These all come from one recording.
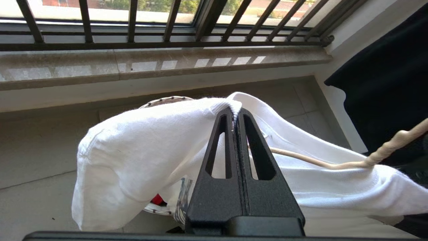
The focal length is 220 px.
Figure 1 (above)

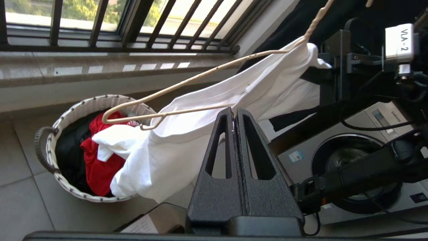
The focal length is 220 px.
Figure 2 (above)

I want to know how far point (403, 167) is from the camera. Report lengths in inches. Point (403, 167) lies at roughly 19.5 inches from the camera.
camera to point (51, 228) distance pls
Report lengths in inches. Point (51, 228) sits 30.9 inches from the camera.
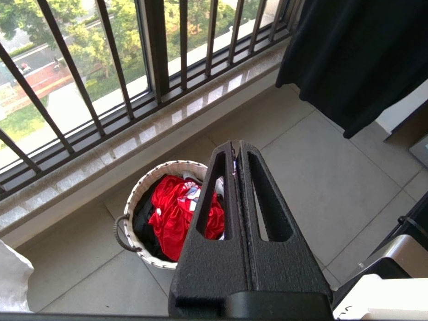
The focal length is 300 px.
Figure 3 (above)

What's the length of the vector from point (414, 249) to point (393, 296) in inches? distance from point (414, 249) to point (393, 296) is roughly 5.3 inches
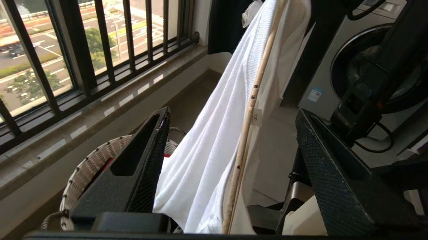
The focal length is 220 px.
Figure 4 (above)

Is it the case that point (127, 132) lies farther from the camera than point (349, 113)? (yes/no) yes
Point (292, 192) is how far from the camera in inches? The estimated depth of point (292, 192) from the camera is 20.6 inches.
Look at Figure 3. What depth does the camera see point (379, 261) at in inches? The z-distance from the camera to point (379, 261) is 16.5 inches.
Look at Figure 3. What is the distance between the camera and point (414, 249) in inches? Seen from the camera, point (414, 249) lies at a depth of 16.5 inches.
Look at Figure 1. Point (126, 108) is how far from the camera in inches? From the lens, point (126, 108) is about 39.8 inches away.
